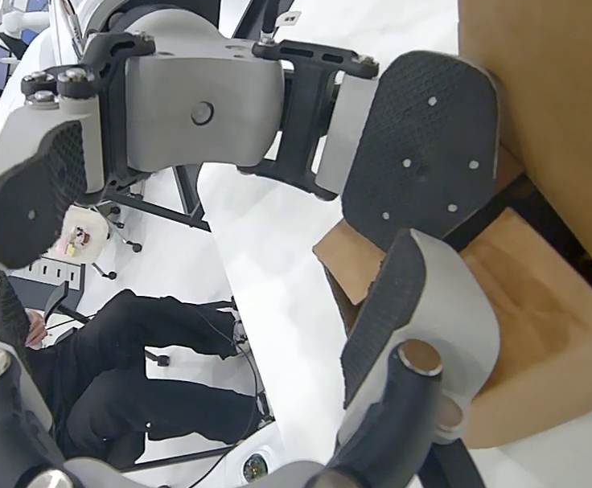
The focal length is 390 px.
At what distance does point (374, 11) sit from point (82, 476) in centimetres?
34.6

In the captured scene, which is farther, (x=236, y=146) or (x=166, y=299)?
(x=166, y=299)

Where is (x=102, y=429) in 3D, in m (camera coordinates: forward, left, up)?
(0.799, 0.415, -0.411)

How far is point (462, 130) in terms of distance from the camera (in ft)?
0.367

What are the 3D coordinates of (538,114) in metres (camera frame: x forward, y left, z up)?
(0.099, -0.055, 0.029)

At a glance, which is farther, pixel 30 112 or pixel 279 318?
pixel 279 318

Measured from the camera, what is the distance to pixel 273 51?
0.132m

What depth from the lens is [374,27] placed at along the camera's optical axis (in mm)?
308

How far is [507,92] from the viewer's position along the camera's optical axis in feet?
0.348

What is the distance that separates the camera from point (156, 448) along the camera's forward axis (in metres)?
1.085

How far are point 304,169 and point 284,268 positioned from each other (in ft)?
0.574

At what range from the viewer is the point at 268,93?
13.5cm

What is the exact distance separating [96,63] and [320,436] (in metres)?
0.239

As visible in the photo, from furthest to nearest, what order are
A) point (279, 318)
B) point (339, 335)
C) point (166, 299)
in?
point (166, 299) → point (279, 318) → point (339, 335)

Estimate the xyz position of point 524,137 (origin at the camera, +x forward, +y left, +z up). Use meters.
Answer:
(0.111, -0.057, 0.027)

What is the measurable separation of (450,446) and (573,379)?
0.202 feet

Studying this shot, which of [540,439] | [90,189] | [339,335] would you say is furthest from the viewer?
[339,335]

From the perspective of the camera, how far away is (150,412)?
32.01 inches

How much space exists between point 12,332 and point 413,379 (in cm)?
8.6

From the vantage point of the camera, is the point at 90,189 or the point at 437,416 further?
the point at 90,189

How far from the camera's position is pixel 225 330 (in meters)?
1.033

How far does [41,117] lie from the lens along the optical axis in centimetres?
8.2

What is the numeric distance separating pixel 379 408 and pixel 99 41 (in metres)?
0.112
